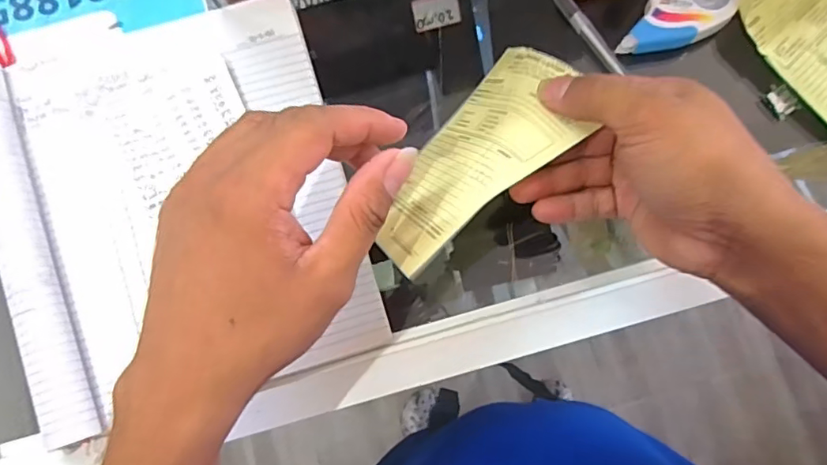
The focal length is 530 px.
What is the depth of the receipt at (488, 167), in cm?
30.3
